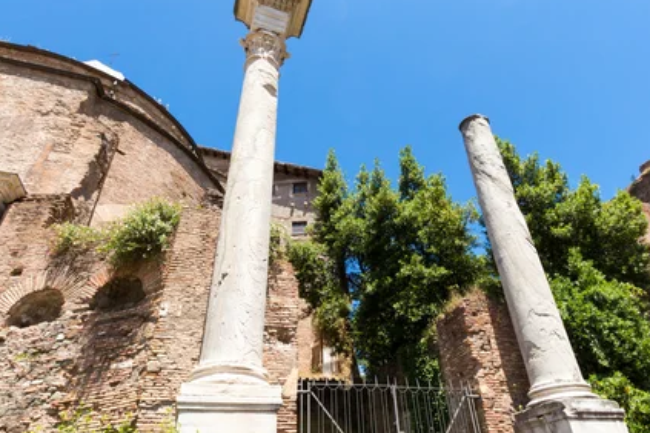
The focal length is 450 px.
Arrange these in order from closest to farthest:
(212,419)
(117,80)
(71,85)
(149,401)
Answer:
(212,419)
(149,401)
(71,85)
(117,80)

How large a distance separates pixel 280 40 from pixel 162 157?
903cm

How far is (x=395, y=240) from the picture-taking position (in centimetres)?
1224

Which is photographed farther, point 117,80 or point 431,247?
point 117,80

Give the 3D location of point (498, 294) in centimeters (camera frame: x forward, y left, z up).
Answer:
(821, -322, -144)

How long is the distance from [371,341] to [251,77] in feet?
24.4

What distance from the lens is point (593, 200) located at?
1078 centimetres

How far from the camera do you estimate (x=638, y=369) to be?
721 centimetres

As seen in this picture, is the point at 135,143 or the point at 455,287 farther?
the point at 135,143

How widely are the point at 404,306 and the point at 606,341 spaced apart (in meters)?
4.35

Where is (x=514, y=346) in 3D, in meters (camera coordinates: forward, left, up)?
(7.54, -3.23, -2.21)

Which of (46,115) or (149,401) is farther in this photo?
(46,115)

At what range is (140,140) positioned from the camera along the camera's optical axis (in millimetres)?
14396

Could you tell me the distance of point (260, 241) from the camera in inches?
203

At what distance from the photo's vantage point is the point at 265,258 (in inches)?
202

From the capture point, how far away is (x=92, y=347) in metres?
7.10

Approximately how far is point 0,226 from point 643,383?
11561 mm

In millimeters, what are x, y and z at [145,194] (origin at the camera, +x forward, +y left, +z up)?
(13497, 5200, 638)

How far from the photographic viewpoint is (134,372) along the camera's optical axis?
6.58 m

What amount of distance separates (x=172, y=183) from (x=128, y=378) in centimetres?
908

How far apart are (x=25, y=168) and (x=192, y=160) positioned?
6001 millimetres

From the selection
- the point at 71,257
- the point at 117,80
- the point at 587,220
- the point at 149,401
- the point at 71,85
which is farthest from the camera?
the point at 117,80

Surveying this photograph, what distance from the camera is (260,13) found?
7.16m
